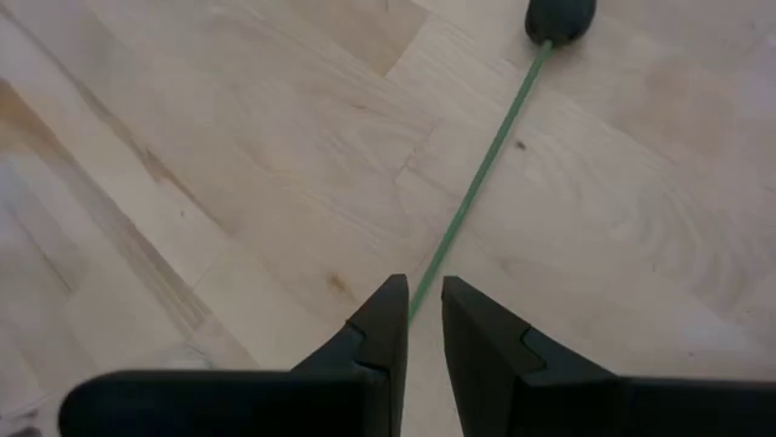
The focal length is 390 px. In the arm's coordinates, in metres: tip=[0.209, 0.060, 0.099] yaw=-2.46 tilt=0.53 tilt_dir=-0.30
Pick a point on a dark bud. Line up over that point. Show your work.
Dark bud: at (558, 20)
Where the gripper would land: (472, 270)
Gap right in the picture ≈ 0.046 m
Gap up in the picture ≈ 0.124 m
Picture right, in the arm's axes = (cos(yaw), sin(yaw)) = (cos(-2.46), sin(-2.46)) = (-0.777, -0.630)
Picture up, in the arm's axes = (-sin(yaw), cos(yaw)) = (0.630, -0.777)
Move = gap right · picture right + gap up · picture up = 0.046 · (-0.777, -0.630) + 0.124 · (0.630, -0.777) = (0.042, -0.125) m
Target = tip + move = (0.209, 0.060) + (0.042, -0.125) = (0.251, -0.065) m
Length of the move = √(0.042² + (-0.125)²) = 0.132 m
Lined up already (within 0.02 m)? 0.132 ≥ 0.02, so no
